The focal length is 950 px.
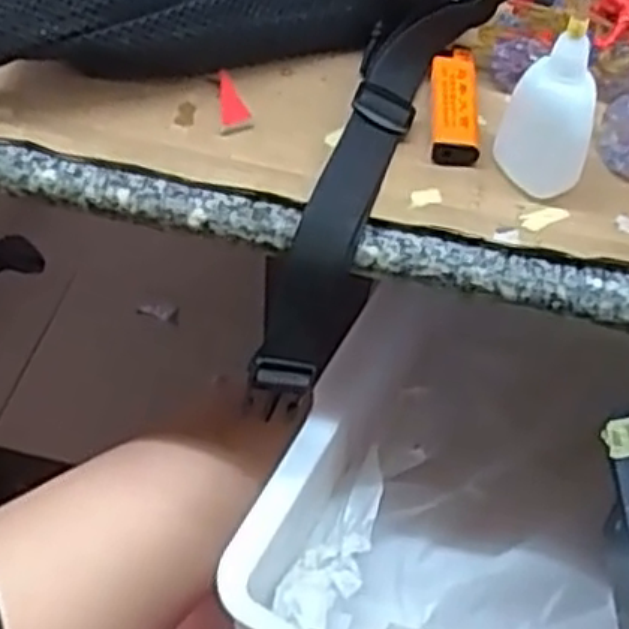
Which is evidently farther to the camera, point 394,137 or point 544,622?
point 544,622

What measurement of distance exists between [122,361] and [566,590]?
88.8 centimetres

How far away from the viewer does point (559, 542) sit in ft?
2.00

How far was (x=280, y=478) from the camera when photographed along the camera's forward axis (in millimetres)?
522

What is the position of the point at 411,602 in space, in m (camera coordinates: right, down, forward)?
(0.057, 0.168, 0.577)

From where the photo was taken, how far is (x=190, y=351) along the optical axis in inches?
53.40

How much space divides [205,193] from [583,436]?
13.44 inches

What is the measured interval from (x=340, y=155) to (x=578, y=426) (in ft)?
1.00

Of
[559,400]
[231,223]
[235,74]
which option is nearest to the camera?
[231,223]

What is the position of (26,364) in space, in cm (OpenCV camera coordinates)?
(-40.3, 6.8, 136.8)

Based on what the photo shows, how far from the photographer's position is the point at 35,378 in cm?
136.6

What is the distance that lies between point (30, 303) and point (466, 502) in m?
0.89

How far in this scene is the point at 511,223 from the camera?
1.436 ft

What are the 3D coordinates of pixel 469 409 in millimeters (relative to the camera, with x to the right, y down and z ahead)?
(107, 65, 662)

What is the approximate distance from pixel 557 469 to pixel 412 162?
0.28m

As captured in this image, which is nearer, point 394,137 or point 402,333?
point 394,137

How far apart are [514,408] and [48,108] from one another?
1.215 ft

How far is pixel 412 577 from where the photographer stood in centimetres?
59.7

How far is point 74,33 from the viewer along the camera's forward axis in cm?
43.9

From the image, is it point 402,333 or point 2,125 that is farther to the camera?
point 402,333

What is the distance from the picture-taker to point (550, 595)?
58.8 centimetres

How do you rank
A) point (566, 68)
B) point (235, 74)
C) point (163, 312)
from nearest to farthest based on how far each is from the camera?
1. point (566, 68)
2. point (235, 74)
3. point (163, 312)

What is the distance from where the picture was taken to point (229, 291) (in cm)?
132.3
